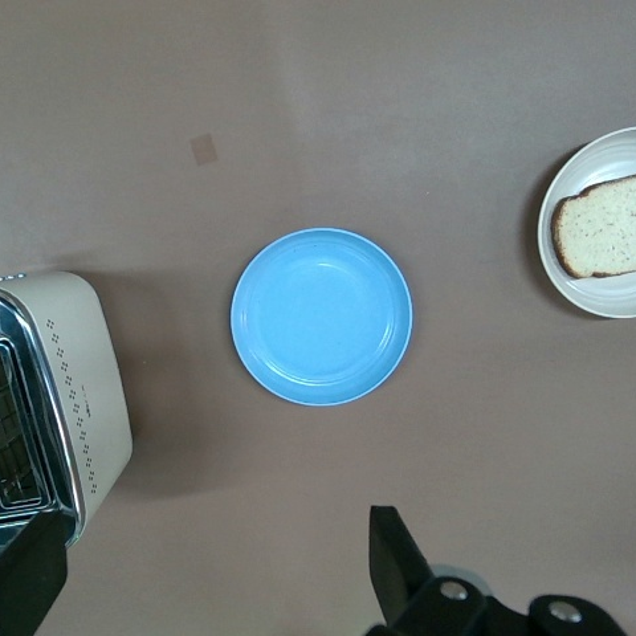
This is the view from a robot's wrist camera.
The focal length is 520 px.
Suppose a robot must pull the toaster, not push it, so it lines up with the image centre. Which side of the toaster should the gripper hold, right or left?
right
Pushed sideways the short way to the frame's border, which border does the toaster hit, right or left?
left
